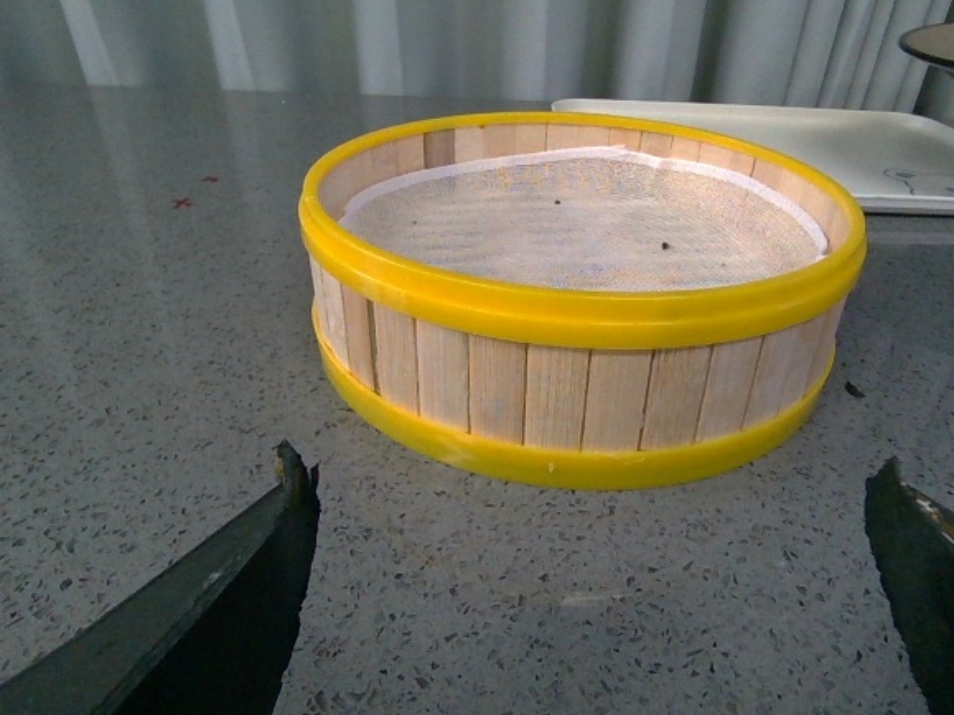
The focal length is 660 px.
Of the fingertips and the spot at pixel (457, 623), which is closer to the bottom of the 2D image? The spot at pixel (457, 623)
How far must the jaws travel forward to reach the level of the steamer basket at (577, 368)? 0.082 meters
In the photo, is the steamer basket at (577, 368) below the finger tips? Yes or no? No
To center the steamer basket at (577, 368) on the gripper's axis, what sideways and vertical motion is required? 0.006 meters right; 0.026 meters down
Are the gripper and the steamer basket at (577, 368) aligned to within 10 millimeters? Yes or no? No
